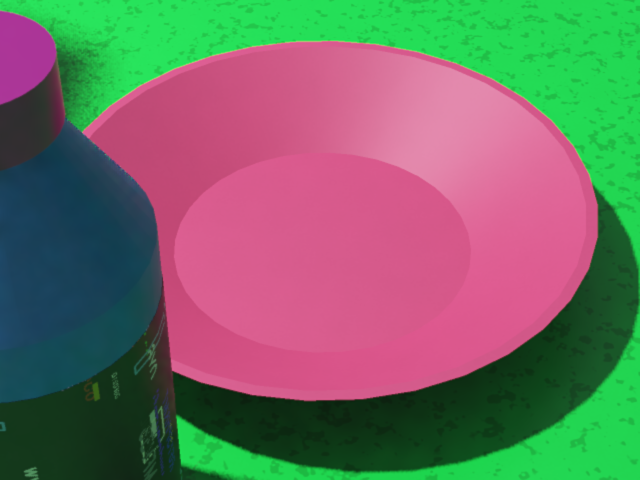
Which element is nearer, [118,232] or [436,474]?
[118,232]

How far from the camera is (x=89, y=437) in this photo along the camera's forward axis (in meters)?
0.274

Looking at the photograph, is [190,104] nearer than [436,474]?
No

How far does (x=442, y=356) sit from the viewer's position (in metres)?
0.355

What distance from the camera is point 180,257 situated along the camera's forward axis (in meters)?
0.399

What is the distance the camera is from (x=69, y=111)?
454 mm

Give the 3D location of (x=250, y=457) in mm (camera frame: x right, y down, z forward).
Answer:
(-17, 52, 352)

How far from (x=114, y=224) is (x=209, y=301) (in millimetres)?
126

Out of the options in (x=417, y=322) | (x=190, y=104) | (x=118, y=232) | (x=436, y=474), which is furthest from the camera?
(x=190, y=104)

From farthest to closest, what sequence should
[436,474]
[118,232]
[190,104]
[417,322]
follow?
[190,104] > [417,322] > [436,474] > [118,232]

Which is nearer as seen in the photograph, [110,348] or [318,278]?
[110,348]

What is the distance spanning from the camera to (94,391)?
0.267 metres

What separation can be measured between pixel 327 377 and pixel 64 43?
184mm

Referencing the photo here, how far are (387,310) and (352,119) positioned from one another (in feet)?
0.248

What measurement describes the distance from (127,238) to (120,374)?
0.085 ft

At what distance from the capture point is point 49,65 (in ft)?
0.801

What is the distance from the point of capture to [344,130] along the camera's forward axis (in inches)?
17.12

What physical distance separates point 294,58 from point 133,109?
0.053m

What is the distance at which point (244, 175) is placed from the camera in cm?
42.5

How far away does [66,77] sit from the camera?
46.8cm

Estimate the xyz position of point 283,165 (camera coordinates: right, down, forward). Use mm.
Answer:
(-11, -22, 428)

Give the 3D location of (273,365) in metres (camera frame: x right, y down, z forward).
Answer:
(-0.011, 0.031, 0.360)

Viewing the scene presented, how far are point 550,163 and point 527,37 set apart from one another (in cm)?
9.1
